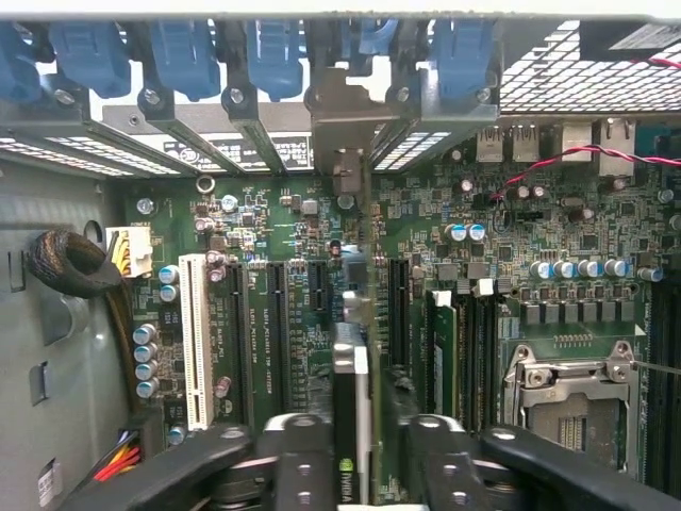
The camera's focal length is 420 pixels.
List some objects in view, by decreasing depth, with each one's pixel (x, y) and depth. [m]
green motherboard: [466, 284], 0.201 m
white PCI slot: [192, 267], 0.201 m
green RAM module: [446, 340], 0.199 m
black cable bundle: [64, 261], 0.149 m
blue plastic clip: [375, 39], 0.095 m
blue plastic clip: [275, 67], 0.093 m
blue plastic clip: [461, 50], 0.091 m
blue plastic clip: [186, 63], 0.090 m
blue plastic clip: [93, 55], 0.089 m

